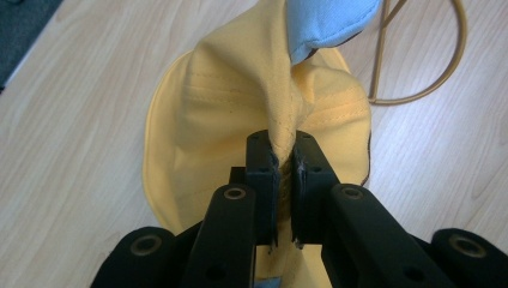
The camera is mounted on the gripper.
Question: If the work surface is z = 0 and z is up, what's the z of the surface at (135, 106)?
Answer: It's 0mm up.

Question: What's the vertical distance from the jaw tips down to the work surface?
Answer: The tips are 146mm up.

